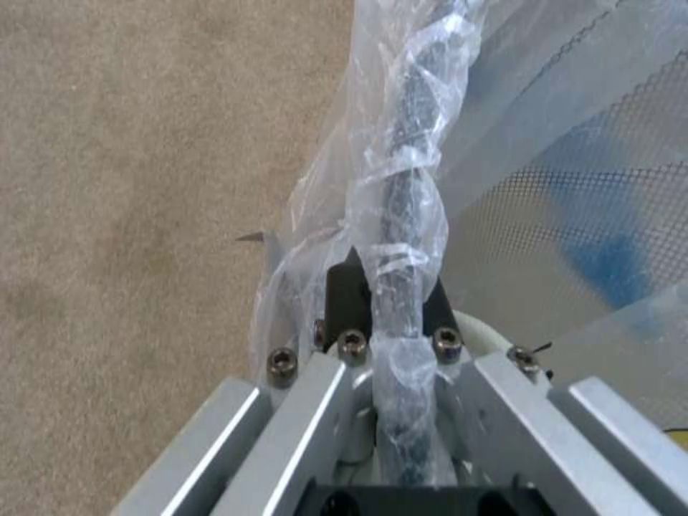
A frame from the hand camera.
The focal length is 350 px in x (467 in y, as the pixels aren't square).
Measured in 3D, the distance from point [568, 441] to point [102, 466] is 396 millimetres.
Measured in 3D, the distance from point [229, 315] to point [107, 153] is 208 millimetres.
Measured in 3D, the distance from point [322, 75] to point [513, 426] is 504 millimetres.
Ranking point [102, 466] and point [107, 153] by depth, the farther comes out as point [107, 153].
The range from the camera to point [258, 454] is 66 millimetres.
